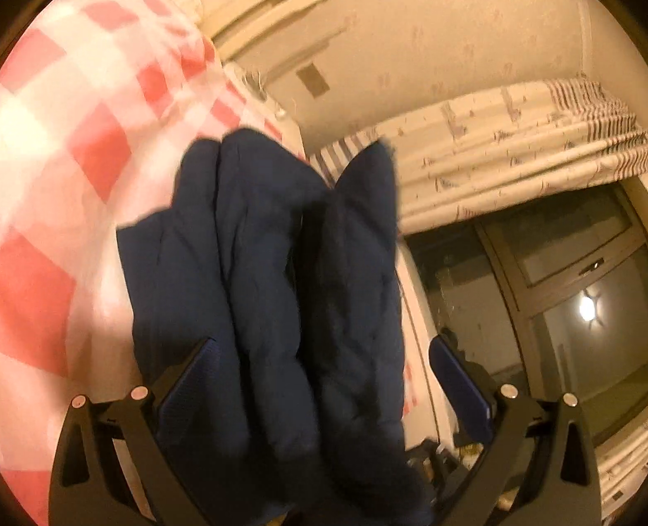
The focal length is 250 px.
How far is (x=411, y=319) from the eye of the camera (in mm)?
816

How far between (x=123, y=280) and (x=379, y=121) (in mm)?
1406

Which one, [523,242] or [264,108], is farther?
[523,242]

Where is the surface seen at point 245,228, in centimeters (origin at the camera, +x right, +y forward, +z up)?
(-5.5, 17.3, 2.4)

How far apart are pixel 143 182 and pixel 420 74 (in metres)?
1.334

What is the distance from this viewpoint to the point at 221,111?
0.311 meters

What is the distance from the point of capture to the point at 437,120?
93.5cm

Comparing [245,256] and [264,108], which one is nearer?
[245,256]

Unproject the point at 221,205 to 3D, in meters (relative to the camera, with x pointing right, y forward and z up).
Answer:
(-0.077, 0.178, 0.043)

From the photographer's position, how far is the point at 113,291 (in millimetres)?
120

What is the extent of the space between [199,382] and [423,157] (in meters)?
1.135

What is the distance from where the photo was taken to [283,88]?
972 mm

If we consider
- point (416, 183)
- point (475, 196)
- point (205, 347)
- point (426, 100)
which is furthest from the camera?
point (426, 100)

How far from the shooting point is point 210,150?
21.3 centimetres

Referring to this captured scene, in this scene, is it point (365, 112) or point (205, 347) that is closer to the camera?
point (205, 347)

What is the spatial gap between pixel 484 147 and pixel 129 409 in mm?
1197

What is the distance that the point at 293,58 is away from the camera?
2.745 feet

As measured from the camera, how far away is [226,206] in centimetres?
17.8

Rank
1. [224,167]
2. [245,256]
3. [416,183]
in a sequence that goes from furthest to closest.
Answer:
[416,183], [224,167], [245,256]

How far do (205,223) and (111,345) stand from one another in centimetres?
10.9

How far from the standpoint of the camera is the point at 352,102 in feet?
3.594

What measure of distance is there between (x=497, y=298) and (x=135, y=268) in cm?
145.9

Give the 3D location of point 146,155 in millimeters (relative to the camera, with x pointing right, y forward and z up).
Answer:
(-151, 165, 93)
